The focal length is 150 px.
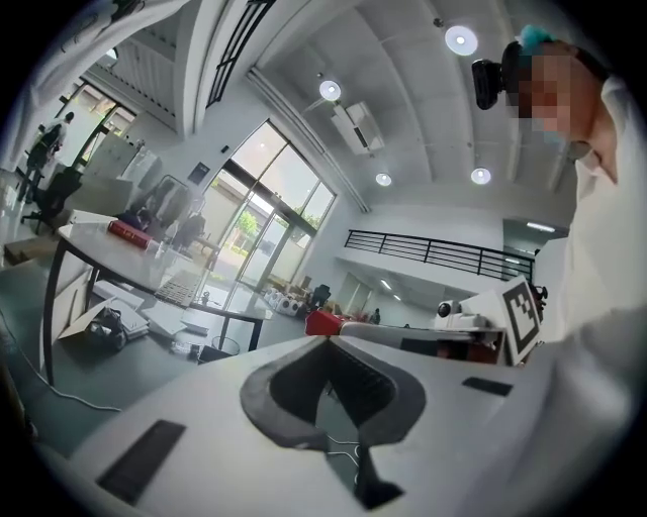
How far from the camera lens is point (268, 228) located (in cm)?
417.2

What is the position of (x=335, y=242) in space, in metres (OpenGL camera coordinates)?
(0.402, 0.687, -5.645)

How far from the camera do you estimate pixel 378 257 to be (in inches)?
184.02

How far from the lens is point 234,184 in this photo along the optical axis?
129.76 inches

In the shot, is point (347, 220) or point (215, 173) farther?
point (347, 220)

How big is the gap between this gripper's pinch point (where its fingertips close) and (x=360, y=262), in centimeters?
503.4

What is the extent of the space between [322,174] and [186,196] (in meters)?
4.022

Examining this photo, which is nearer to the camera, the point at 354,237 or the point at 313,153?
the point at 313,153

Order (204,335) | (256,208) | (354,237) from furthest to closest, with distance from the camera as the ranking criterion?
(354,237) → (256,208) → (204,335)

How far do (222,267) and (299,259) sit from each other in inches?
94.30

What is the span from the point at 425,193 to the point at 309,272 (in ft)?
16.164

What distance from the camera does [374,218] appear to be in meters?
5.546

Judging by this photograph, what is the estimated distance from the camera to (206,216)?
9.796 ft

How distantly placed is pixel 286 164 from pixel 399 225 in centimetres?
413.5

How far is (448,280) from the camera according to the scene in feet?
10.614

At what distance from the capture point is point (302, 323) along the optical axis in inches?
143.26

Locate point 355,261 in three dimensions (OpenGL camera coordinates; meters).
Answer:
(1.055, 0.008, -5.137)

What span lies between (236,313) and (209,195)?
3.699 meters

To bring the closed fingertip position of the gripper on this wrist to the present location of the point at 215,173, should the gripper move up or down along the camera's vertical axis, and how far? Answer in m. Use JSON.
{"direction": "up", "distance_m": 2.038}

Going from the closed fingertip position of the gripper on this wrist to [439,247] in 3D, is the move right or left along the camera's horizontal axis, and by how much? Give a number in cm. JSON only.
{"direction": "right", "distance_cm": 322.8}

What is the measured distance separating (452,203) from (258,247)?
19.997 ft

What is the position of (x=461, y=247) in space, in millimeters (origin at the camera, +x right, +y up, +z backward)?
(3735, 367, -3346)

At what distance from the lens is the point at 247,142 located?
10.358 feet

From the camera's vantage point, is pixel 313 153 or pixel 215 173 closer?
pixel 215 173

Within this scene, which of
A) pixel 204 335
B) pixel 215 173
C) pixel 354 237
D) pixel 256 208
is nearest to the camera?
pixel 204 335

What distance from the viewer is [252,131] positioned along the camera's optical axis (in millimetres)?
2985

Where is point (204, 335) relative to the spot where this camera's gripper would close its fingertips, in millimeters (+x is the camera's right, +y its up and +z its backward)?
(-1218, -703, -1118)
